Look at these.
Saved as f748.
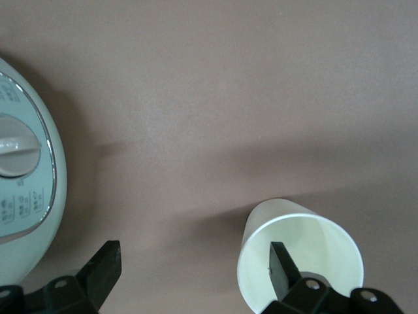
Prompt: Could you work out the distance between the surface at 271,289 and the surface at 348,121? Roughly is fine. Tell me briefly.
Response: Estimated: 157 mm.

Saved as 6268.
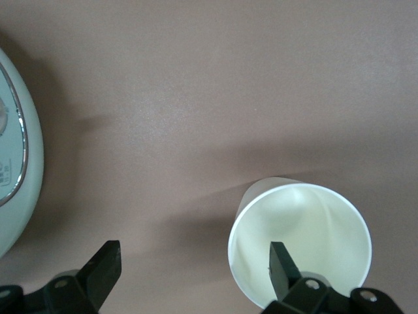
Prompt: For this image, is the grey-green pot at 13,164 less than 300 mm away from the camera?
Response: yes

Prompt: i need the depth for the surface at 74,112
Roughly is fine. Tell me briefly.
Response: Close to 224 mm.

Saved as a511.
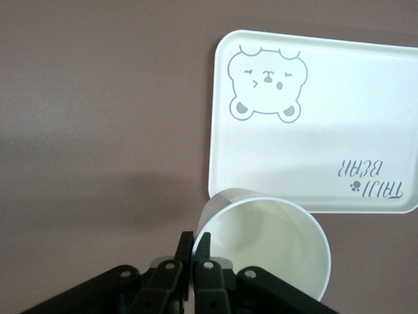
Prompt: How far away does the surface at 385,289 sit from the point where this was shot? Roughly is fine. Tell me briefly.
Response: Roughly 379 mm from the viewpoint.

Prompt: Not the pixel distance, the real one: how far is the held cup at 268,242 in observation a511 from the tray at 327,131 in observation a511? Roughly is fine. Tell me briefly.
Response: Around 195 mm, point to point.

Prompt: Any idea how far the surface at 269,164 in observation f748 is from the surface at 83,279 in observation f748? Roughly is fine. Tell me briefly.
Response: Roughly 170 mm.

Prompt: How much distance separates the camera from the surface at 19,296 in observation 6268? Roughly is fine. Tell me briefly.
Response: Roughly 99 mm.

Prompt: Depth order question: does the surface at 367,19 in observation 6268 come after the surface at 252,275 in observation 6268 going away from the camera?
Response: yes

